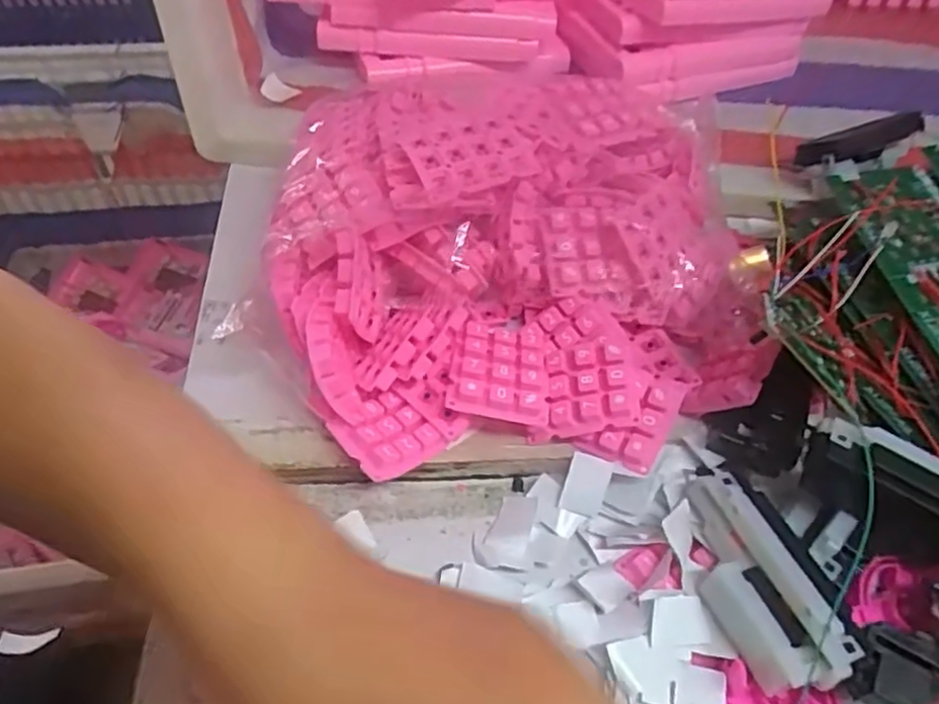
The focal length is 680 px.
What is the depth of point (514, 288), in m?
0.327
